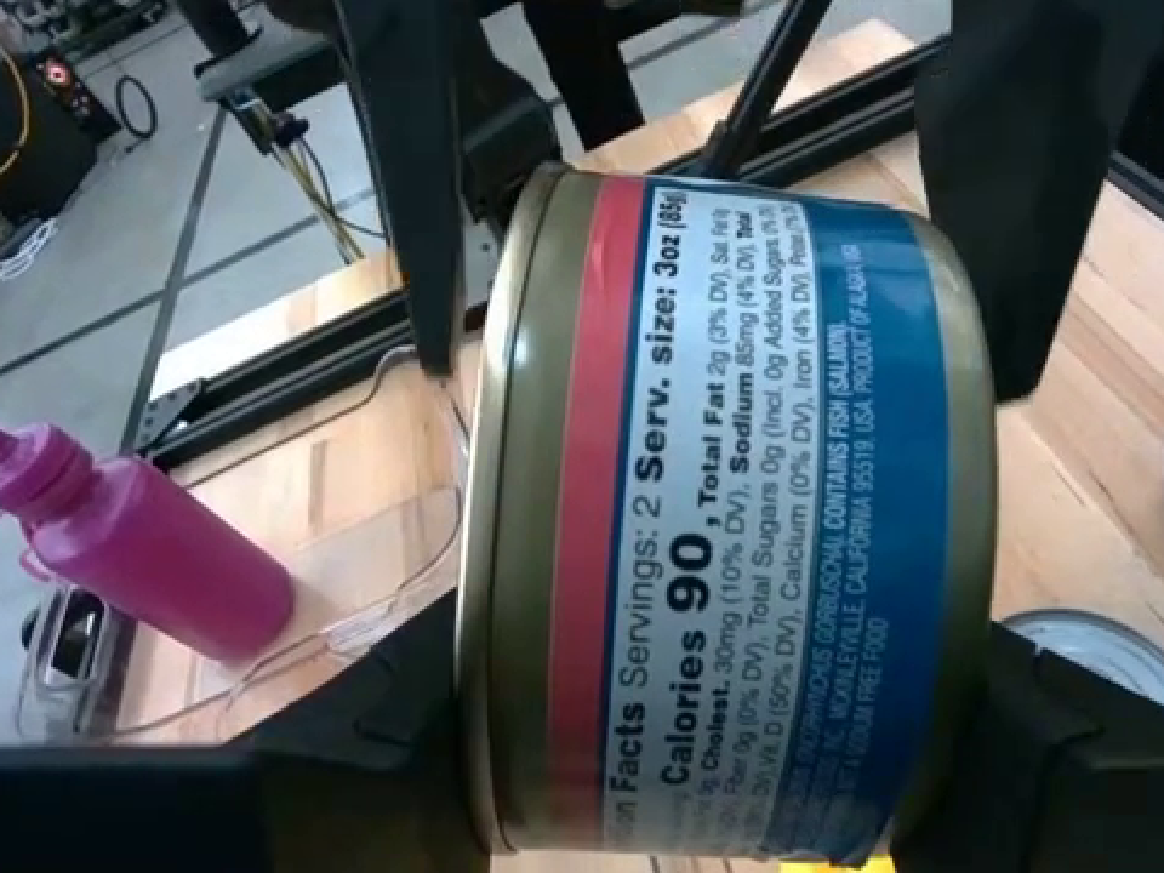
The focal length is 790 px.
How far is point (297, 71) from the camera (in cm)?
83.0
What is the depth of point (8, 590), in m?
2.153
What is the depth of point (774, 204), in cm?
8.2
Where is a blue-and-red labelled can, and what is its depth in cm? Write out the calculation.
Location: (726, 595)
Opposite edges: (469, 505), (992, 538)
Size in pixels = √((992 − 469)² + (538 − 505)²) = 524 px
Real size ≈ 4.4 cm
Distance from the camera = focal length × real size / size in pixels = 790 × 4.4 / 524 = 6.6 cm
